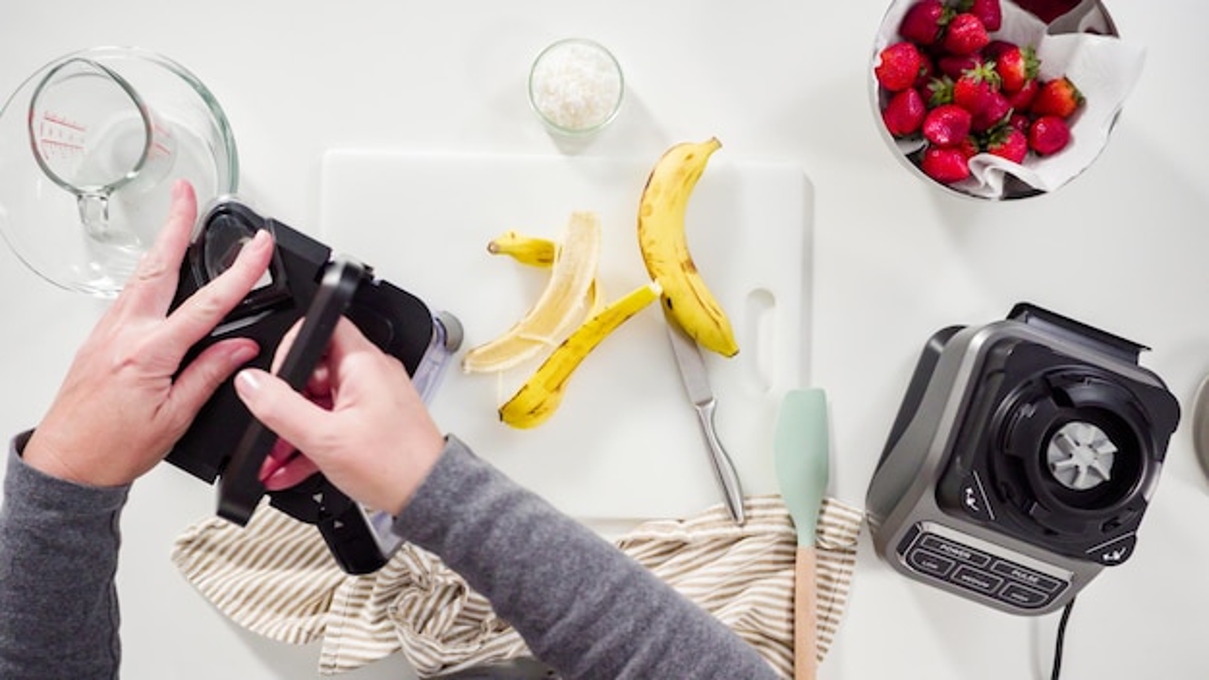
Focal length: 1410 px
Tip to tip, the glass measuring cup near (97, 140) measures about 0.150 m.
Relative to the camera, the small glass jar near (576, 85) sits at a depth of 1.104 m.
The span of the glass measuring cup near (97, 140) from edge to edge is 0.098 m.
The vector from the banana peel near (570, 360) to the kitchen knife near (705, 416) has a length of 0.119 m.
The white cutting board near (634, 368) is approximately 0.316 m in width.
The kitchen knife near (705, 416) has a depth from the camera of 1.129 m.
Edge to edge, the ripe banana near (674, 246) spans 0.035 m.
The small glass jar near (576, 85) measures 0.076 m across.
